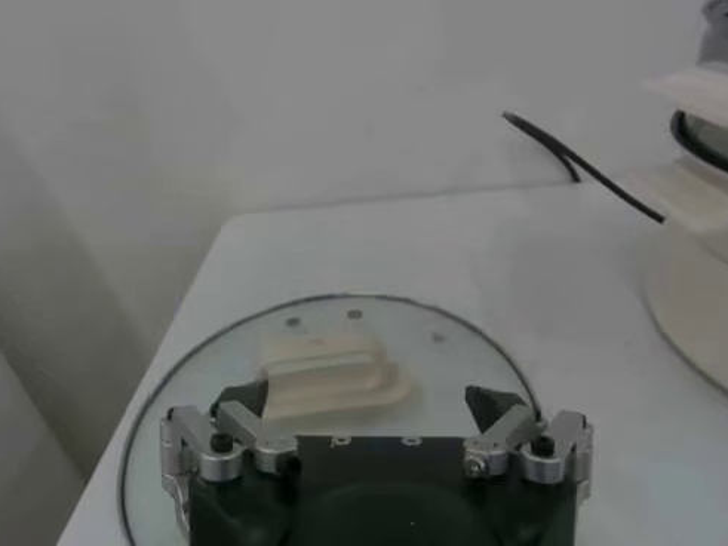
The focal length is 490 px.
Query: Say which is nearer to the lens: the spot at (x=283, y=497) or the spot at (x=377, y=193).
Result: That's the spot at (x=283, y=497).
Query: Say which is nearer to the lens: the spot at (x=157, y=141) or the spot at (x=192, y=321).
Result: That's the spot at (x=192, y=321).
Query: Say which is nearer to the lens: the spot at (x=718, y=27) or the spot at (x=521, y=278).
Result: That's the spot at (x=718, y=27).
